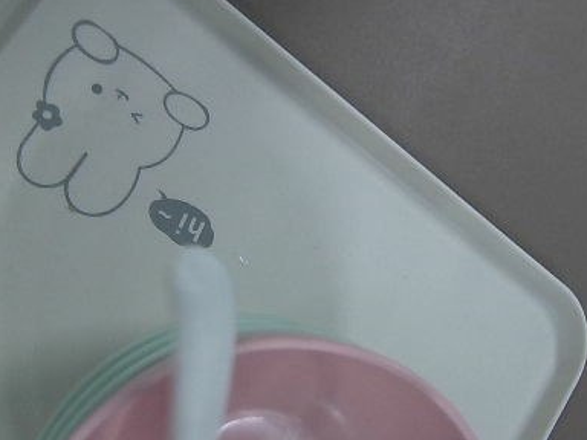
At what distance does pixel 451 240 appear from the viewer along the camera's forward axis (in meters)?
0.327

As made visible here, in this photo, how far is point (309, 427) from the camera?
0.885 feet

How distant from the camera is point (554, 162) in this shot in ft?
1.145

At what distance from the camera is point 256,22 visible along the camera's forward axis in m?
0.296

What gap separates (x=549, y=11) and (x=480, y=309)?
15.0cm

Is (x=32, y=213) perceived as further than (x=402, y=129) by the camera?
No

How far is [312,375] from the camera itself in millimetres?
254

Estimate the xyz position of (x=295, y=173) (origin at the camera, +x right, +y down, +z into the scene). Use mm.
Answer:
(1, -20, 301)

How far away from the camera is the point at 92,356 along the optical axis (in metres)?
0.273

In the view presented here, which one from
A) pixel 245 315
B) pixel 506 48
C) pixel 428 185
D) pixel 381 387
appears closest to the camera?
pixel 381 387

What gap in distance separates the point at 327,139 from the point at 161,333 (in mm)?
106

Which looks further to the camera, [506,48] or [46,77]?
[506,48]

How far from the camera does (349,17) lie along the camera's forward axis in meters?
0.310

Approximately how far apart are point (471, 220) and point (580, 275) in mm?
77

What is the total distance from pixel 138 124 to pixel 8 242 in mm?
64

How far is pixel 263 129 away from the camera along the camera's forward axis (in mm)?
296

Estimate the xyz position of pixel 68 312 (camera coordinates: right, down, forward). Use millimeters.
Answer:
(-84, 35, 270)

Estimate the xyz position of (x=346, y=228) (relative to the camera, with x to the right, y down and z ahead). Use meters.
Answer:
(0.023, 0.004, 0.309)

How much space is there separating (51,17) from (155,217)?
0.268 feet

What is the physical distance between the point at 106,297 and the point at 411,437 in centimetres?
12.6

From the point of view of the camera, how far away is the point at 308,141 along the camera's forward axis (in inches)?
11.90

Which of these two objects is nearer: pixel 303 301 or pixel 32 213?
pixel 32 213

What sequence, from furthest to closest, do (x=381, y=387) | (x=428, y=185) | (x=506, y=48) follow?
(x=506, y=48)
(x=428, y=185)
(x=381, y=387)
